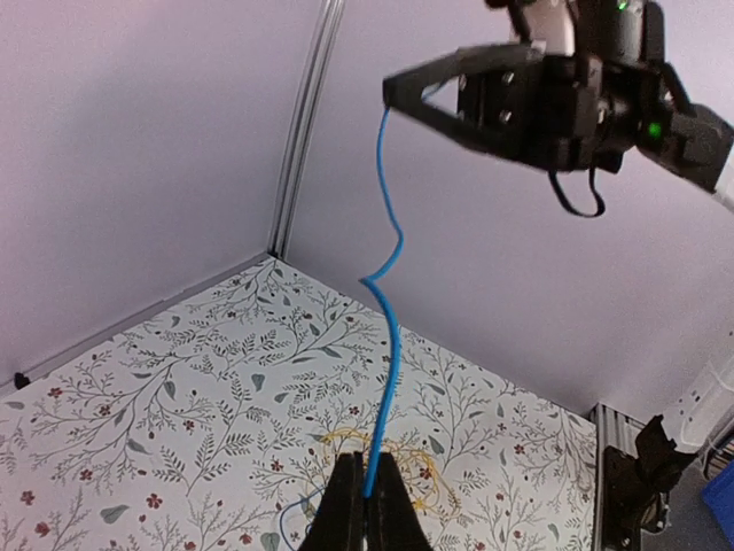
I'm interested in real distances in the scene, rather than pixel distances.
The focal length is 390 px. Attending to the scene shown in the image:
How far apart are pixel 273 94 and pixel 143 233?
0.32 meters

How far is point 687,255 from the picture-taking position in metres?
0.49

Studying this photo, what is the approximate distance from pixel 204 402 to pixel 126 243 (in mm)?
244

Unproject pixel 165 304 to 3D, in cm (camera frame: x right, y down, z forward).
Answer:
(-31.7, 5.5, 57.2)

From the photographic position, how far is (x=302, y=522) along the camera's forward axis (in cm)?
34.2

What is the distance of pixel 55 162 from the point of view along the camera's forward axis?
0.33 metres

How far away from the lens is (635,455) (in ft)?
1.70

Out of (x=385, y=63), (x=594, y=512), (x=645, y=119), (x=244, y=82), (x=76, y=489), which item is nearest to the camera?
(x=645, y=119)

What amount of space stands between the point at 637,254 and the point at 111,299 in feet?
2.67

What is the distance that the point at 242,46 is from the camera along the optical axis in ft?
1.63

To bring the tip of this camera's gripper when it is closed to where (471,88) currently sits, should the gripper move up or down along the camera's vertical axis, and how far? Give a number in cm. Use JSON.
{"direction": "up", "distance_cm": 15.1}

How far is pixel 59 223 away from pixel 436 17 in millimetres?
629

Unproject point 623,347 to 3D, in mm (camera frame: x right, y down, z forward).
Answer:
(463, 137, 583)

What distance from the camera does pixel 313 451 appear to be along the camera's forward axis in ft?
1.40

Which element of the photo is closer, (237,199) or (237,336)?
(237,336)

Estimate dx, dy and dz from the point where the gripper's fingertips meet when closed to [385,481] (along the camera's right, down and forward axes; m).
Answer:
(0.005, -0.006, -0.017)

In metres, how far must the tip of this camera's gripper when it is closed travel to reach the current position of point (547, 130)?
0.18

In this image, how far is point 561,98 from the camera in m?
0.17

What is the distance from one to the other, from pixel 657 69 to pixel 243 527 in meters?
0.53

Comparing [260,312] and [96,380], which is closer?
[96,380]

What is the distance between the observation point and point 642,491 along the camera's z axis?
385 mm

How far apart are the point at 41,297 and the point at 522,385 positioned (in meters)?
0.80

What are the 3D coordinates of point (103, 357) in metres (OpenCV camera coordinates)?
(-0.348, 0.117, 0.437)

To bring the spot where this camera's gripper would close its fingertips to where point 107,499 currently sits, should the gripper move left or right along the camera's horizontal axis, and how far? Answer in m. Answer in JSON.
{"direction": "left", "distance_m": 0.257}

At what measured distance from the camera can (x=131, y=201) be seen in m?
0.46

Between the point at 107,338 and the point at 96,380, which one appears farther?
the point at 107,338

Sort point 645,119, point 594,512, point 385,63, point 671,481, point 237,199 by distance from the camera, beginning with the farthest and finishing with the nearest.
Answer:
point 237,199 → point 385,63 → point 594,512 → point 671,481 → point 645,119
